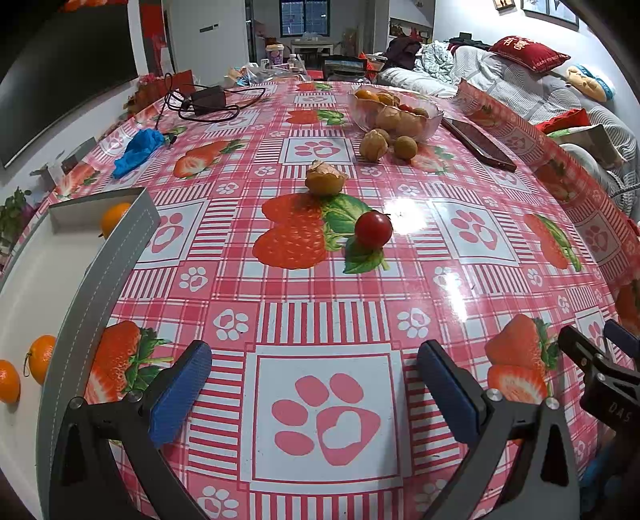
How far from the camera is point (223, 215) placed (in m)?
0.172

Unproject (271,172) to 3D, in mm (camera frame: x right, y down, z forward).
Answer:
(-38, -90, 207)

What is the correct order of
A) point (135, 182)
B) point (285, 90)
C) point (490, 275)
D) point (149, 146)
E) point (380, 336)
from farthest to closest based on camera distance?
1. point (285, 90)
2. point (149, 146)
3. point (135, 182)
4. point (490, 275)
5. point (380, 336)

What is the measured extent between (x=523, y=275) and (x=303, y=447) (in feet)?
0.617

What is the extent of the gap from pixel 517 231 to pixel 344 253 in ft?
0.573

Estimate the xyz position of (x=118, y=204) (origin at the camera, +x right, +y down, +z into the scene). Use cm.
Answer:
(-15.2, -5.3, 14.1)

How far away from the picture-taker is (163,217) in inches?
6.96

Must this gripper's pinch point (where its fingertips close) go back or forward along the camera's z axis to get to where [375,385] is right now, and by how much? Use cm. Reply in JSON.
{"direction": "back", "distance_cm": 2.8}

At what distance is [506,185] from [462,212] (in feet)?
0.429

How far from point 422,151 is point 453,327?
0.220 m

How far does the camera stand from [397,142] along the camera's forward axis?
0.218m

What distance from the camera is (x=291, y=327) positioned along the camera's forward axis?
0.396 feet

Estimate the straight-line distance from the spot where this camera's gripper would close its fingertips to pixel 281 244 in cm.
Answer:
6.1

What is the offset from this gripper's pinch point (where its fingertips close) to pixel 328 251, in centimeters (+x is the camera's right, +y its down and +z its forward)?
(0.9, -4.8, 2.0)

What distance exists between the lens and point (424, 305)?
12.7cm

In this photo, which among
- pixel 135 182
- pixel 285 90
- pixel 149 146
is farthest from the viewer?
pixel 285 90

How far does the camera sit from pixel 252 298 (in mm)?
131

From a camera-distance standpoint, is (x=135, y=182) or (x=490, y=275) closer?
(x=490, y=275)

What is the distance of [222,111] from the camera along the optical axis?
1.184 feet

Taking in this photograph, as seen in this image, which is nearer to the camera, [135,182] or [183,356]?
[183,356]

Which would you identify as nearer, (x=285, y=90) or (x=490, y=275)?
(x=490, y=275)

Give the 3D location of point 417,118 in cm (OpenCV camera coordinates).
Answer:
(11.5, -17.2, 21.6)

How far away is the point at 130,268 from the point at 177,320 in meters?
0.065

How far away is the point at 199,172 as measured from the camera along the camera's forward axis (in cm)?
21.7

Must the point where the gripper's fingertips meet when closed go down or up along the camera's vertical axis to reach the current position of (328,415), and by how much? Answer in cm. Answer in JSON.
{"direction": "down", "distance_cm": 2.8}

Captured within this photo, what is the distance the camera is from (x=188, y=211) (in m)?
0.178

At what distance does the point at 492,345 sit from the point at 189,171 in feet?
0.973
